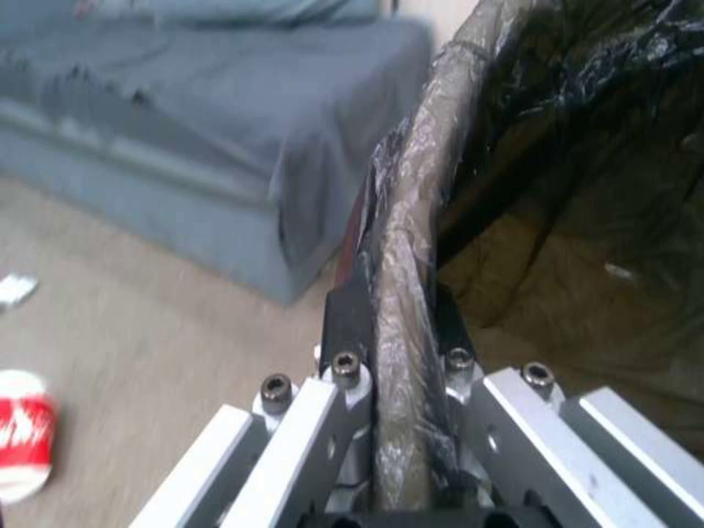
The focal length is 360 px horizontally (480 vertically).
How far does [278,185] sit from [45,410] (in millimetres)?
405

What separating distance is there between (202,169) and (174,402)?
0.976 feet

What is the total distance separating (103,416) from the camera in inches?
21.27

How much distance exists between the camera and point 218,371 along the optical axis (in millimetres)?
607

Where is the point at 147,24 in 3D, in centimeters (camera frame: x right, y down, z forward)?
(-60.1, -54.3, 106.3)

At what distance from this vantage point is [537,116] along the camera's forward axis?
162 mm

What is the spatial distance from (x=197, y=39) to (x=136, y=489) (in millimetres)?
803

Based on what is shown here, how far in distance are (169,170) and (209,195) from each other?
0.290 feet

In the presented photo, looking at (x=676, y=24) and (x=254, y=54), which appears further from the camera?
(x=254, y=54)

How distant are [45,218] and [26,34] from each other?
0.386 meters

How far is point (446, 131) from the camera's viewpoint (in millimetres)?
120

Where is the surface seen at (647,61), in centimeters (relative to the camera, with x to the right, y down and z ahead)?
(12.5, -6.6, 15.1)

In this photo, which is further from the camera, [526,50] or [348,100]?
[348,100]

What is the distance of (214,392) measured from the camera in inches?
22.57

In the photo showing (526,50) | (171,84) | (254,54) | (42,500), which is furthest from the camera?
(254,54)

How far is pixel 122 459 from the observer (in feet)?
1.631

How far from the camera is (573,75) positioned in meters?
0.156

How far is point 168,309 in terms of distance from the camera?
0.717m

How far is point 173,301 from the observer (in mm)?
736

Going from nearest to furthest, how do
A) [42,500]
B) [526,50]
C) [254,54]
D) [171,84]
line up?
[526,50] < [42,500] < [171,84] < [254,54]

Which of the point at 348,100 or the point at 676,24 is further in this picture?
the point at 348,100

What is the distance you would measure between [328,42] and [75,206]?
74.0cm

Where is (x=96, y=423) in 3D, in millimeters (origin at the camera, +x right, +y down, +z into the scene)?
(-376, 172, 532)
